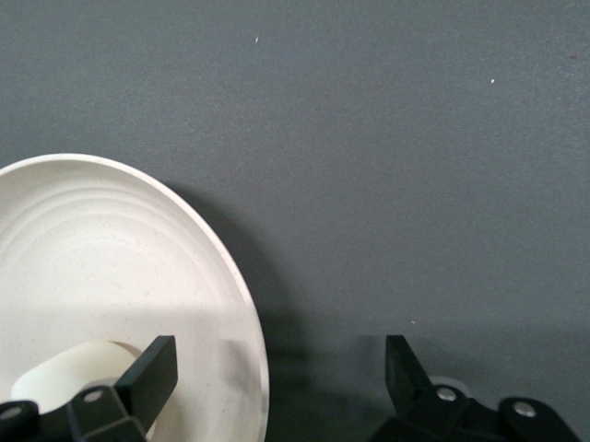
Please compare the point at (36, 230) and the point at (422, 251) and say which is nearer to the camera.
From the camera's viewpoint, the closer of the point at (36, 230) and the point at (422, 251) is the point at (422, 251).
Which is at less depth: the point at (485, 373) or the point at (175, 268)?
Between the point at (485, 373) and the point at (175, 268), the one more in the foreground is the point at (485, 373).
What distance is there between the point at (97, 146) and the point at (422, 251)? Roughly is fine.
The distance from the point at (97, 146) to the point at (422, 251) is 0.18 meters.
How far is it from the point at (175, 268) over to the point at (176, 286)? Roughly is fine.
From the point at (175, 268) to the point at (176, 286) it is 0.01 meters.
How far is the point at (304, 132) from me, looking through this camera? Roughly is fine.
The depth of the point at (304, 132) is 0.17 meters.
